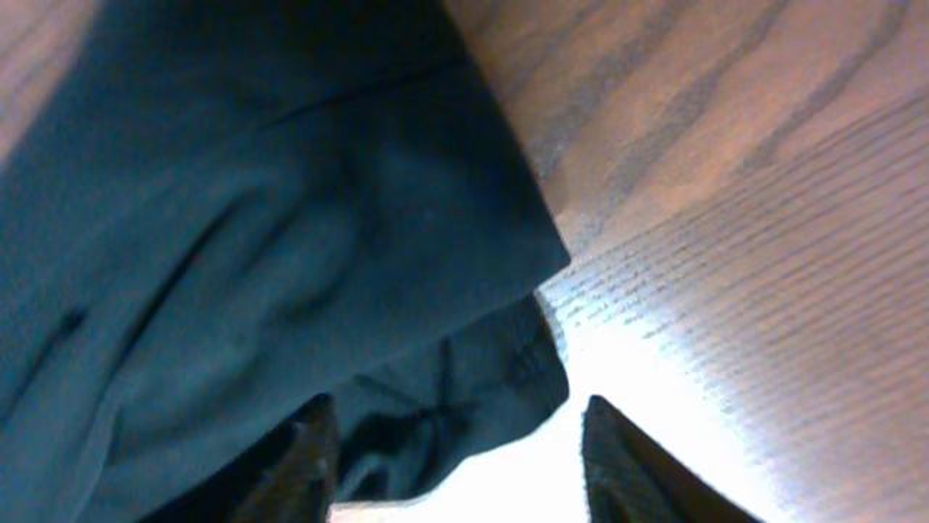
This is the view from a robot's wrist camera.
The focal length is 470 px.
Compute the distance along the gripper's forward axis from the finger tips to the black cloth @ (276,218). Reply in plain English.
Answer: Only counting the approach direction, the black cloth @ (276,218) is forward of the fingertip plane by 5.5 cm.
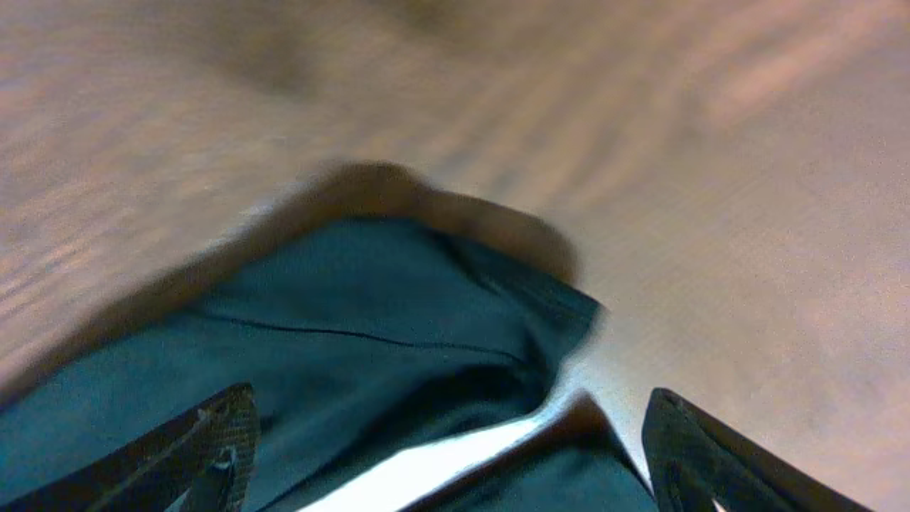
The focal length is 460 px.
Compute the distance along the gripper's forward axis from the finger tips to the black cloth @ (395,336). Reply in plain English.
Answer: Only counting the approach direction, the black cloth @ (395,336) is forward of the fingertip plane by 9.5 cm.
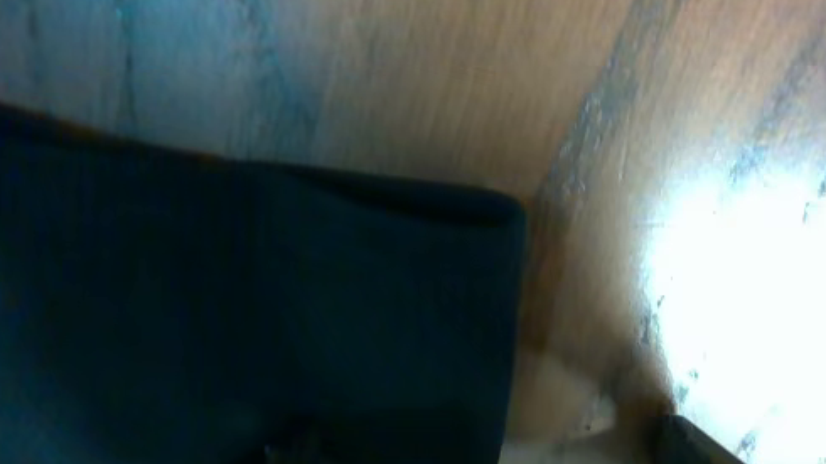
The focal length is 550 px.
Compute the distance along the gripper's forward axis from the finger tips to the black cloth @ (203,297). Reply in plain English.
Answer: Only counting the approach direction, the black cloth @ (203,297) is forward of the fingertip plane by 0.6 cm.
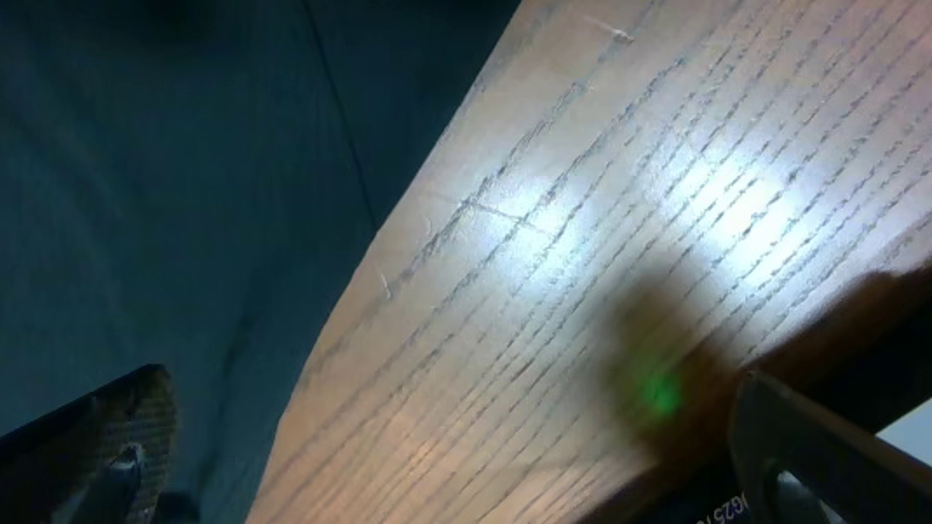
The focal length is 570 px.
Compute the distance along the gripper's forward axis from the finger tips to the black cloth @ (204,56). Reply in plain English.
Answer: Only counting the approach direction, the black cloth @ (204,56) is forward of the fingertip plane by 8.6 cm.
